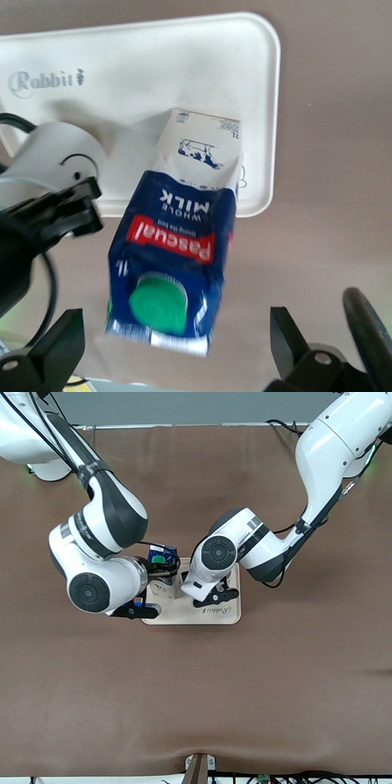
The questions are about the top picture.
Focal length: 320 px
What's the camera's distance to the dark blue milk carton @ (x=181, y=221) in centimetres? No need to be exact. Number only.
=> 21
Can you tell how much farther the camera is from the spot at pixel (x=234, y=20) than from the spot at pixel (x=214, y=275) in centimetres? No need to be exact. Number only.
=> 9
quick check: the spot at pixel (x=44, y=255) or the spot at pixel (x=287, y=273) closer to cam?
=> spot at pixel (x=44, y=255)
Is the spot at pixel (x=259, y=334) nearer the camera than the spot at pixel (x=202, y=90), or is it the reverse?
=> spot at pixel (x=202, y=90)
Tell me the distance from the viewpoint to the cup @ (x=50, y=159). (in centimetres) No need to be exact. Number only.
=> 29
